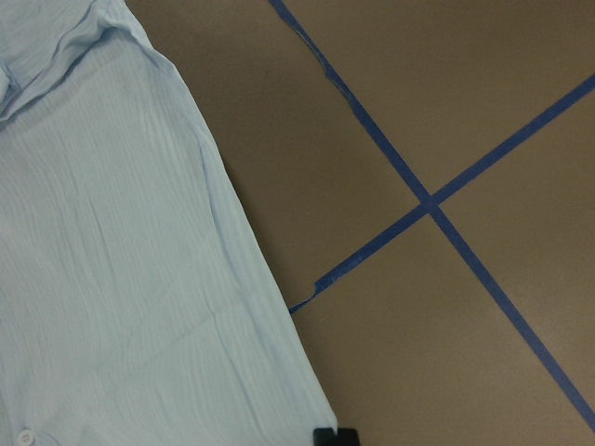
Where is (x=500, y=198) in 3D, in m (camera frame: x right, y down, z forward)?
(0.168, -0.019, 0.359)

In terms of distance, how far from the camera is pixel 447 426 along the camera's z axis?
35.6 centimetres

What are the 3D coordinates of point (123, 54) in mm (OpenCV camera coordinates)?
(-154, -147, 376)

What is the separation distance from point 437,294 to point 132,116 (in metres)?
0.302

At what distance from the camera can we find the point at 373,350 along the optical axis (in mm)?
361

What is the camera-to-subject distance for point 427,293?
1.182ft

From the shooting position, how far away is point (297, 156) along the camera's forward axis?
0.370 meters

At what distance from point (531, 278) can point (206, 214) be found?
0.896 ft

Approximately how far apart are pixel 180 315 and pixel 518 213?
28.7cm

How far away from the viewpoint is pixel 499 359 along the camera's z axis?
35.6cm

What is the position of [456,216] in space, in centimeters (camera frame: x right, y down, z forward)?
(13.2, -0.4, 36.0)

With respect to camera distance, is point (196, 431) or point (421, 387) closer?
point (196, 431)

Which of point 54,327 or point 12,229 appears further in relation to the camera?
point 12,229

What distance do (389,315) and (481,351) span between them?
3.19 inches

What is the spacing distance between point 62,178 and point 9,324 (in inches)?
5.10

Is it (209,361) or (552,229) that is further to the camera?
(552,229)

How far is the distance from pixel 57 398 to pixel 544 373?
0.398 meters

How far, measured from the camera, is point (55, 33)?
0.381 metres

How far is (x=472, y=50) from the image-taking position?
36.3 centimetres

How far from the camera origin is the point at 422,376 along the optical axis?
1.176 ft

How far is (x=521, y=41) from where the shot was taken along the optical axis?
1.184 ft
